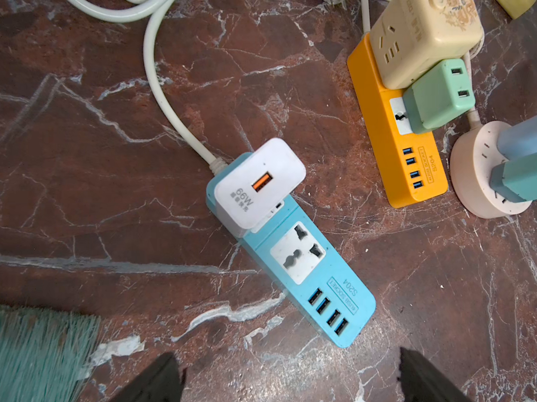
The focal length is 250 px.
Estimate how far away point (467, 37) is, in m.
0.19
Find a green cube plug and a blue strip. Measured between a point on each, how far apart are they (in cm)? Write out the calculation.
Green cube plug: pixel (437, 96), depth ≈ 21.0 cm
Blue strip: pixel (304, 264), depth ≈ 19.3 cm
Gap across the image ≈ 17.1 cm
Depth gap = 21.0 - 19.3 = 1.7 cm
Straight-line distance = sqrt(gap across the image^2 + depth gap^2) = sqrt(17.1^2 + 1.7^2) = 17.2 cm
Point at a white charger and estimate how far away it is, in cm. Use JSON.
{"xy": [258, 185], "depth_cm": 13.7}
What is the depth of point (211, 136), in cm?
21.3
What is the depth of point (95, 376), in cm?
17.0
